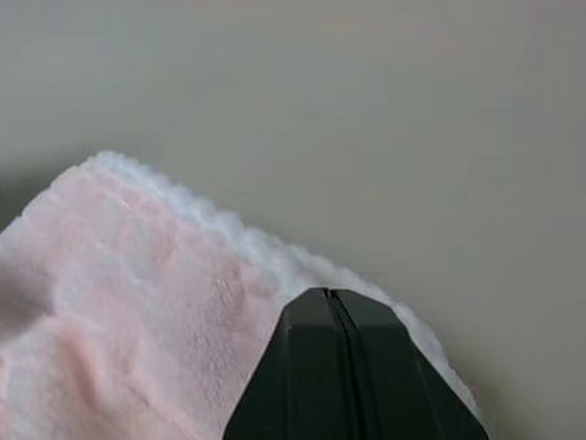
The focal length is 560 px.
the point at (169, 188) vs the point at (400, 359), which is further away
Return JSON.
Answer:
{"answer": "point at (169, 188)"}
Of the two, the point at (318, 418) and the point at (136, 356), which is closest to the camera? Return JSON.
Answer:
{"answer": "point at (318, 418)"}
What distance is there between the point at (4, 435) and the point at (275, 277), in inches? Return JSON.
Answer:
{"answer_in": 2.9}
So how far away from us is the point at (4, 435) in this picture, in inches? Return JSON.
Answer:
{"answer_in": 4.9}
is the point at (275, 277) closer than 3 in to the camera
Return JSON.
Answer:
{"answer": false}
